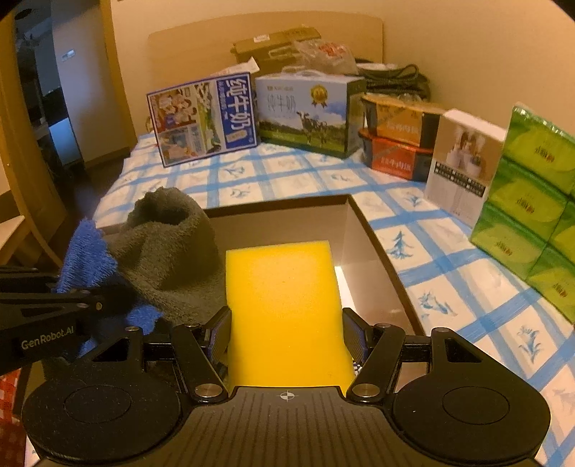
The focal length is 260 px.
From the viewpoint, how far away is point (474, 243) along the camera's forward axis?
0.38 meters

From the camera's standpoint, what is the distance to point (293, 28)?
1008 millimetres

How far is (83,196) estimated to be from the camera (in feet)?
5.98

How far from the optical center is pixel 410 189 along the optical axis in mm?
516

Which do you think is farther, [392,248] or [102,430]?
[392,248]

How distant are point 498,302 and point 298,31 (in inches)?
53.30

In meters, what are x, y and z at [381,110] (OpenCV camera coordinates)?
(0.199, -0.290, 0.488)

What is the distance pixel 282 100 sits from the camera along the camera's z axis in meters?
0.63

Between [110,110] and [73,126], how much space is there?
0.52 metres

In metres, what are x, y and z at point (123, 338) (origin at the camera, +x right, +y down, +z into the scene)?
(-0.055, 0.031, 0.075)

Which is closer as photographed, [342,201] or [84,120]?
[342,201]

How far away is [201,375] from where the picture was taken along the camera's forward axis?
0.06m

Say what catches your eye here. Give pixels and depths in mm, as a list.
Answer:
- blue-checked tablecloth (449,222): 429 mm
- yellow sponge (283,305): 136 mm

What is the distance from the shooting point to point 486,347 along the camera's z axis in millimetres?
246

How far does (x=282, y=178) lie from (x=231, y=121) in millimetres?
251

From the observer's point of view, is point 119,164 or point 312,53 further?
point 119,164

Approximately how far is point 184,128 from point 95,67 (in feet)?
7.44

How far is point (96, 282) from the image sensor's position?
0.15 meters
